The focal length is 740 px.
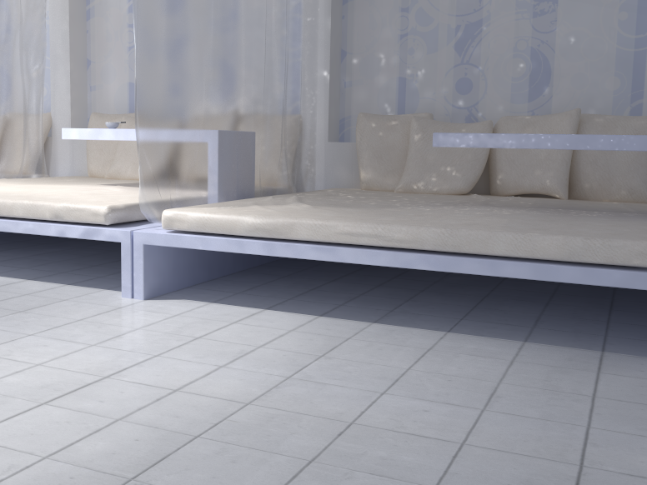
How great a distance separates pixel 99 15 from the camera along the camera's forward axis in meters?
5.79

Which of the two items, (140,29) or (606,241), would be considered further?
(140,29)

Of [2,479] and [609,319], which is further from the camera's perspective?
[609,319]

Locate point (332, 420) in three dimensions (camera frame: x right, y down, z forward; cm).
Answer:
(2, 45, 186)

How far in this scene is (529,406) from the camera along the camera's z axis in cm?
201

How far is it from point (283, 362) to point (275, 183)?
2.26 metres

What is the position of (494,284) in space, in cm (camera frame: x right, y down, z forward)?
(86, 21, 377)

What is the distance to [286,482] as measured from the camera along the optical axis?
4.98 feet

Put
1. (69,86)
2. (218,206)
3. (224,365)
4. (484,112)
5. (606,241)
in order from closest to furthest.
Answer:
1. (224,365)
2. (606,241)
3. (218,206)
4. (484,112)
5. (69,86)

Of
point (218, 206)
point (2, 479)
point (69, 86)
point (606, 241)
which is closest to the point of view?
point (2, 479)

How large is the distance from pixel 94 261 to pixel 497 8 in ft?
9.46

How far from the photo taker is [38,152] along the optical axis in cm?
559

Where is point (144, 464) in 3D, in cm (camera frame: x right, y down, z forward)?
(-38, 48, 158)

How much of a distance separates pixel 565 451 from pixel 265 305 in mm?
1651

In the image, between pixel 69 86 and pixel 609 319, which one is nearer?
pixel 609 319

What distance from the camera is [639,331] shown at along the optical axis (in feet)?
9.45

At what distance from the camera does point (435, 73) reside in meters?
4.81

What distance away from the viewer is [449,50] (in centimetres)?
476

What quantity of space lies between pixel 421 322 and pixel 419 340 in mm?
282

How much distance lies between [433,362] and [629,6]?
298 cm

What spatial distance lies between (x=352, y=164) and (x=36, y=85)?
2.54 meters

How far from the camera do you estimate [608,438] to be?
1804mm

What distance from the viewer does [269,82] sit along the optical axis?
425 cm
